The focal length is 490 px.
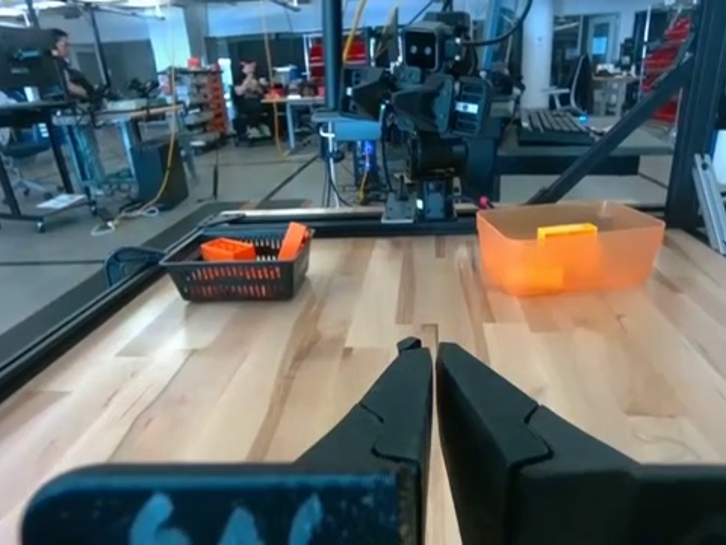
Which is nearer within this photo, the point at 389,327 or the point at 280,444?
the point at 280,444

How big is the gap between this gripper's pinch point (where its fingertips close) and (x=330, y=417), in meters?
0.216

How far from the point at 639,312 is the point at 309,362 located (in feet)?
0.860

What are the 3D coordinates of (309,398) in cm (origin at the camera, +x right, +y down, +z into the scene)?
(-3.5, 8.4, 32.6)

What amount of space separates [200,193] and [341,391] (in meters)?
3.180

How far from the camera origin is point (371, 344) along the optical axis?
0.373 m

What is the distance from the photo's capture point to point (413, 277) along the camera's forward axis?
0.462 meters

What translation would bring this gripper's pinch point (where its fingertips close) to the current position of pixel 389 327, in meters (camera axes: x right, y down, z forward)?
(0.005, 0.024, 0.284)

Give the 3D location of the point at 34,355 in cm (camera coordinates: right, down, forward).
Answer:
(-24.9, 6.3, 38.2)

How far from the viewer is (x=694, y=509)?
0.033 m

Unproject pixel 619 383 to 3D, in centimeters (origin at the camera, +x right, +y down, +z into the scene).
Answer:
(16.7, 7.2, 30.8)

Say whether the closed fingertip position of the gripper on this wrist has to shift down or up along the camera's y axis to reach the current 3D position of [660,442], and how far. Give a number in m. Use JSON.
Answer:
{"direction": "down", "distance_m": 0.076}

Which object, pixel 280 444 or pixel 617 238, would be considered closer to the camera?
pixel 280 444

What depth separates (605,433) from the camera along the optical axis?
0.900ft

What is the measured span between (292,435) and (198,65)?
4075 millimetres

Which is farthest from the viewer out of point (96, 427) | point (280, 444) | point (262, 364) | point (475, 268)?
point (475, 268)

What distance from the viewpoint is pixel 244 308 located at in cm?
44.1

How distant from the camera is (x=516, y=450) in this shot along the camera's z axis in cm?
6.0

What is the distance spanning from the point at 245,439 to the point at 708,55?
0.651 m

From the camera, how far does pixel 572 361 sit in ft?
1.092

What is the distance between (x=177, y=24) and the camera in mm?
3734

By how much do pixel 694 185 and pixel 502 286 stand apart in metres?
0.353

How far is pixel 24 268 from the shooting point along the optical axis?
2.514m

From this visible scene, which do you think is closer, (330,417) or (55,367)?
(330,417)

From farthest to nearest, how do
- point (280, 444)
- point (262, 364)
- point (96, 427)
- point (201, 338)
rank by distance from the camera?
point (201, 338) → point (262, 364) → point (96, 427) → point (280, 444)

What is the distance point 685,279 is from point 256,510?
18.87 inches

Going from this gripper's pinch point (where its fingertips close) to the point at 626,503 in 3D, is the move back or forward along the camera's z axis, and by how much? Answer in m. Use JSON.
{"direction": "back", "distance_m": 0.074}
